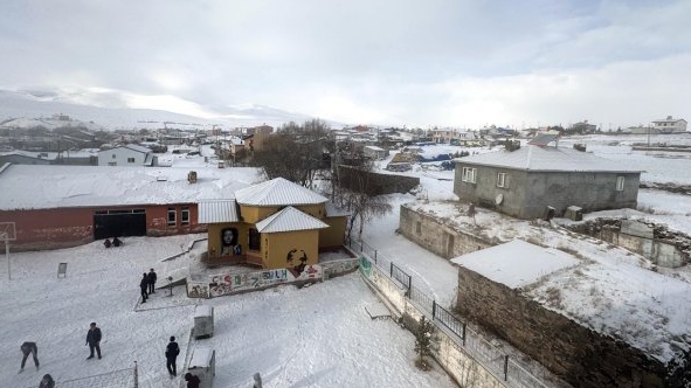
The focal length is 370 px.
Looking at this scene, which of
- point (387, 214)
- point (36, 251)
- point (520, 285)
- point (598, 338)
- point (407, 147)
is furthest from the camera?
point (407, 147)

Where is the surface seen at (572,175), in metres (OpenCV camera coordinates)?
(12.75, -1.01, 20.93)

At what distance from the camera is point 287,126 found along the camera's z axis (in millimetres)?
61463

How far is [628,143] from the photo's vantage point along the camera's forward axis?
59.9m

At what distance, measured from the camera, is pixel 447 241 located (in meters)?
21.1

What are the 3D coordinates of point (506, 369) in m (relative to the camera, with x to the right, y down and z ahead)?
(4.38, 4.78, 10.04)

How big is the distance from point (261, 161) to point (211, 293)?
2352cm

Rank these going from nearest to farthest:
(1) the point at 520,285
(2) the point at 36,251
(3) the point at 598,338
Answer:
(3) the point at 598,338
(1) the point at 520,285
(2) the point at 36,251

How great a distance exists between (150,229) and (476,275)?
23.4 m

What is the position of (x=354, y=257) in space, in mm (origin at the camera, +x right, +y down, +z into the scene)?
(553, 3785, 21996)

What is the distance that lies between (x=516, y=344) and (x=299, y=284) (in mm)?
10916

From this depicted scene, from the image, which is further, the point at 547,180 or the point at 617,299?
the point at 547,180

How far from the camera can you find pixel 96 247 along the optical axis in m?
24.7

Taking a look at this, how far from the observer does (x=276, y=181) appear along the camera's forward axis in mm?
23678

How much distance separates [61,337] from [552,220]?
2322 cm

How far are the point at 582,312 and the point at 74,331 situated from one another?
707 inches

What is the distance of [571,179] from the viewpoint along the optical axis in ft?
68.7

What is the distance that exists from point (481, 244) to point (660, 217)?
10.3m

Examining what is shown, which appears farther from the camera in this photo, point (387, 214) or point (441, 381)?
point (387, 214)

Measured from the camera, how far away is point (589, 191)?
21606mm

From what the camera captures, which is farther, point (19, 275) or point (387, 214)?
point (387, 214)

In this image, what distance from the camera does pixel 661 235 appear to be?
1772cm

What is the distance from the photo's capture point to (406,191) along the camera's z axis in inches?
1548
